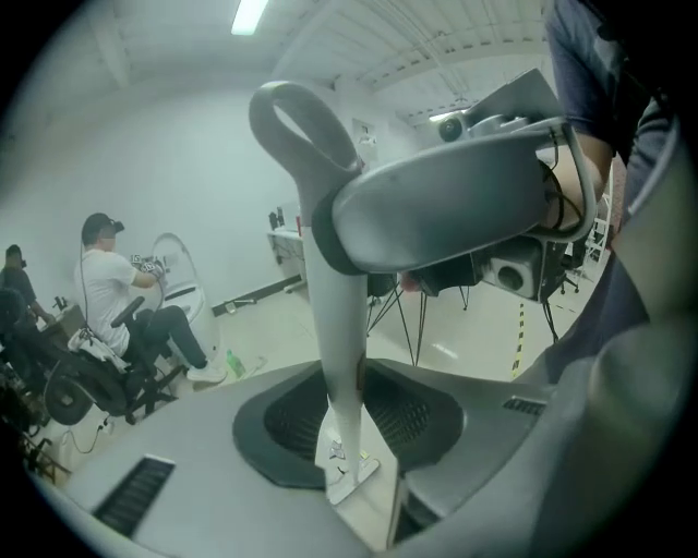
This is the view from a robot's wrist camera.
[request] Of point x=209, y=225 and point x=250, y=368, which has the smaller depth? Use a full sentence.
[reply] Weighing point x=209, y=225 against point x=250, y=368 for camera distance, the nearer is point x=250, y=368.
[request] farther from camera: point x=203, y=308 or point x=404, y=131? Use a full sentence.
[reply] Between point x=404, y=131 and point x=203, y=308, the one that lies farther from the camera is point x=404, y=131.
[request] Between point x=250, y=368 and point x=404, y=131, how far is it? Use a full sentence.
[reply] The 3D distance between point x=404, y=131 and point x=250, y=368 comes to 4553 millimetres.
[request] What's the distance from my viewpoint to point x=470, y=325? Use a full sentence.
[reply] Along the camera's viewing axis, point x=470, y=325 is 1177 millimetres out.
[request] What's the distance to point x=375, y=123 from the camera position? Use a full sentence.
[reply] Relative to the camera, point x=375, y=123 sits at a depth of 2073 millimetres.
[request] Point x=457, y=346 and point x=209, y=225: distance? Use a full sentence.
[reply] A string stretched from point x=457, y=346 to point x=209, y=225 would measure 2430 millimetres.
